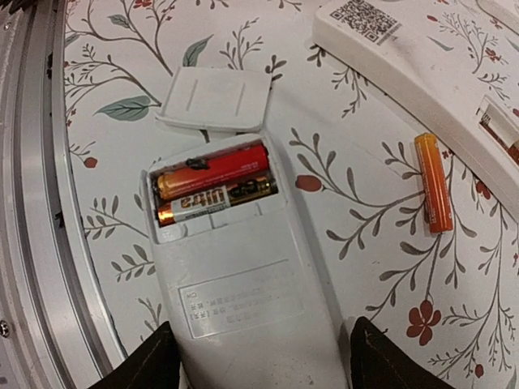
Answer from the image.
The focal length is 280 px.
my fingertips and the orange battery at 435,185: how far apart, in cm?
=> 9.0 centimeters
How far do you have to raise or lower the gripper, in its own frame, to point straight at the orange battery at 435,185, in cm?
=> up: 4.7 centimeters
